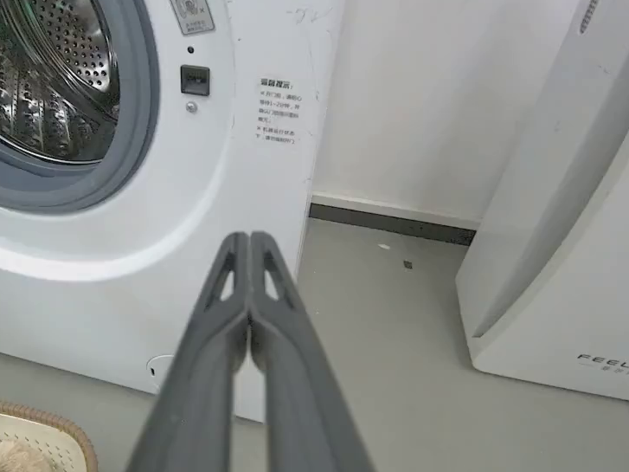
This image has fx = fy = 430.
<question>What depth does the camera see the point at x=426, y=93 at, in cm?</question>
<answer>Approximately 80.7 cm.</answer>
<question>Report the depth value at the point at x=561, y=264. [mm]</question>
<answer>Approximately 555 mm.</answer>
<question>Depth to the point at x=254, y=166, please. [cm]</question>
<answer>Approximately 32.8 cm.</answer>
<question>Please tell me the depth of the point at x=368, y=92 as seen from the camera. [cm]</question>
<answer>Approximately 81.7 cm.</answer>
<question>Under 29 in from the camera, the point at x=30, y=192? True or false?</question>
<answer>True.</answer>
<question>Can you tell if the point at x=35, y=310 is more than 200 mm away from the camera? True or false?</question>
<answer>True.</answer>
